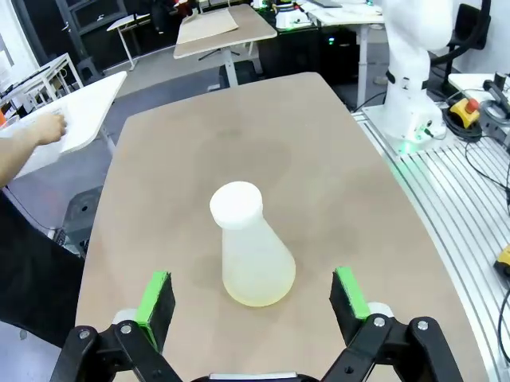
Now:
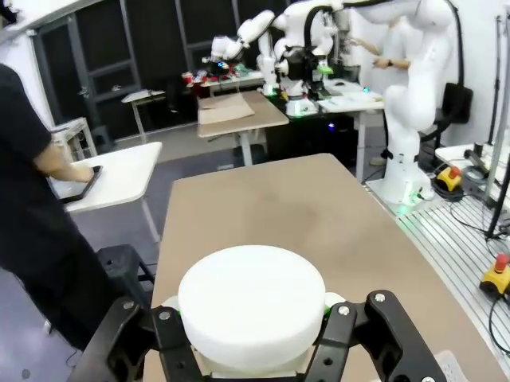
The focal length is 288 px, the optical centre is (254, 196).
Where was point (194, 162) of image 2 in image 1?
[184, 84]
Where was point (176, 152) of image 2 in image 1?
[163, 75]
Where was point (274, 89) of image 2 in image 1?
[264, 1]
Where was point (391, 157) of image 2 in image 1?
[393, 82]
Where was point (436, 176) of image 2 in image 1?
[449, 107]
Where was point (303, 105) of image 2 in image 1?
[294, 17]
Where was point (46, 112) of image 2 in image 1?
[28, 55]
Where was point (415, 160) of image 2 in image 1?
[423, 87]
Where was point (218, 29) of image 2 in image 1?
out of view
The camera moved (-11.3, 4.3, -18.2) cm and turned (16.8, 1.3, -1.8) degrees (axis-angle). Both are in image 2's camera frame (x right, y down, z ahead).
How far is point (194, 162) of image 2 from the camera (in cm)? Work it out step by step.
Same point in image 1: (184, 84)
Lens distortion: too large to triangulate
Estimated depth ≈ 337.0 cm
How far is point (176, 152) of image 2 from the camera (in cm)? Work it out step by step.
Same point in image 1: (163, 75)
Lens distortion: too large to triangulate
Estimated depth ≈ 374.2 cm
